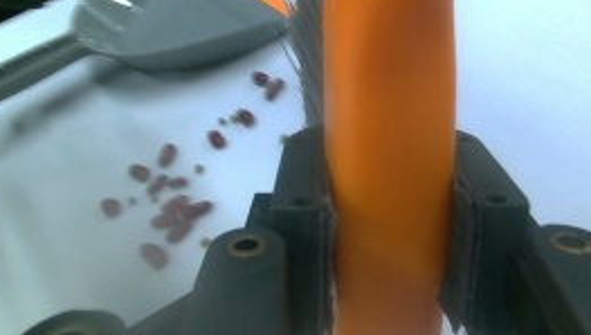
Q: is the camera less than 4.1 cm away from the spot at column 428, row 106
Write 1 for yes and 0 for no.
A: 0
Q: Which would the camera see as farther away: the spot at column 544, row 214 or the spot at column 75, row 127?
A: My answer is the spot at column 75, row 127.
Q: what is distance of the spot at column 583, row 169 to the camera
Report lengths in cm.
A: I'd estimate 22.7 cm.
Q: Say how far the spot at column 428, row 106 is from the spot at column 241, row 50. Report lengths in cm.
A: It's about 29.4 cm.
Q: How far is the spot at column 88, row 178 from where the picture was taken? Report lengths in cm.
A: The spot at column 88, row 178 sits about 31.4 cm away.
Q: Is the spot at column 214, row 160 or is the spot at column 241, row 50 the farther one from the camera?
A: The more distant is the spot at column 241, row 50.
